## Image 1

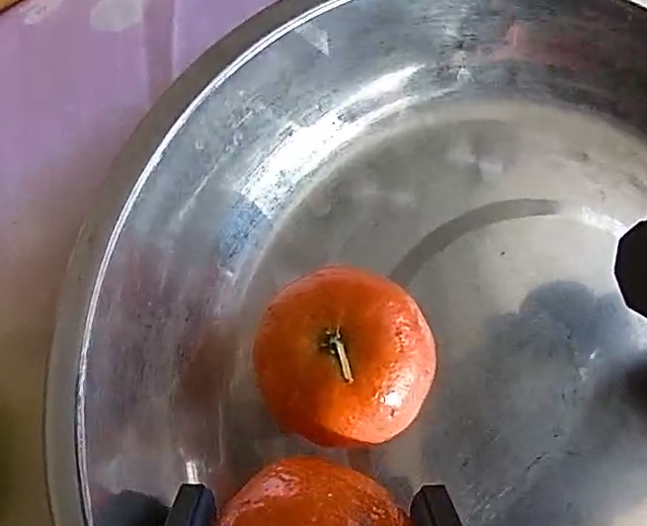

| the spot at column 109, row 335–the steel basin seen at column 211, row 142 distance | 5 cm |
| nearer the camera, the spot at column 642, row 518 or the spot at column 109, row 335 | the spot at column 109, row 335 |
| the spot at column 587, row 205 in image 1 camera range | 16 cm |
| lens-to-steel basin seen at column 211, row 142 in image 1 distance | 13 cm |
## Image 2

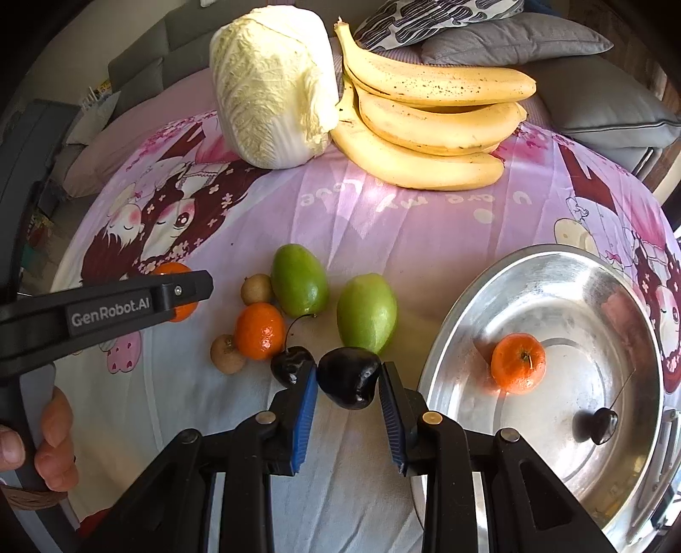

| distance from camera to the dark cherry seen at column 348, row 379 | 11 cm |
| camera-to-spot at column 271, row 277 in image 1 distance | 14 cm |
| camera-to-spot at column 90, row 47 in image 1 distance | 16 cm |
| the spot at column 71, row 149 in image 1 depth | 15 cm |
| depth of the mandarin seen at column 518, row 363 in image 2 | 12 cm |
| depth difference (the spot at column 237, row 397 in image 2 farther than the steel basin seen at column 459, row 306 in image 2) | 3 cm |
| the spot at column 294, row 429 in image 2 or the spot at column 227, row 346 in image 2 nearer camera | the spot at column 294, row 429 in image 2 |
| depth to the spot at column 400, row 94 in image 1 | 16 cm |
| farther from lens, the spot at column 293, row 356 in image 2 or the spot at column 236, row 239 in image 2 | the spot at column 236, row 239 in image 2 |
